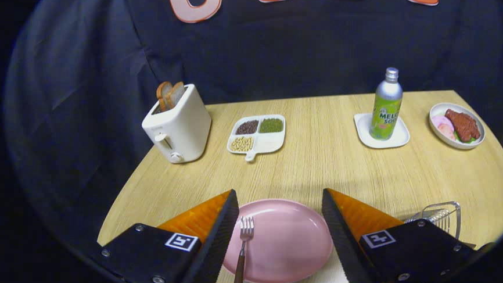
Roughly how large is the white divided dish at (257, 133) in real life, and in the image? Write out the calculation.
Physical size ≈ 16.2 cm
Opposite edges: (228, 139), (285, 137)
Apparent size = √((285 − 228)² + (139 − 137)²) = 57 px
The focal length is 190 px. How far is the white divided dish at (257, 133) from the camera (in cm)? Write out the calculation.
Depth = focal length × physical size / apparent size = 190 × 16.2 / 57 = 54.0 cm
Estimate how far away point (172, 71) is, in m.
0.794
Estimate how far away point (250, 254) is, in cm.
24.0
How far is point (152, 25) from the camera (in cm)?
63.2
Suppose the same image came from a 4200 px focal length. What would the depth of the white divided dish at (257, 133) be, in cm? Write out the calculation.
Depth = focal length × physical size / apparent size = 4200 × 16.2 / 57 = 1193.7 cm
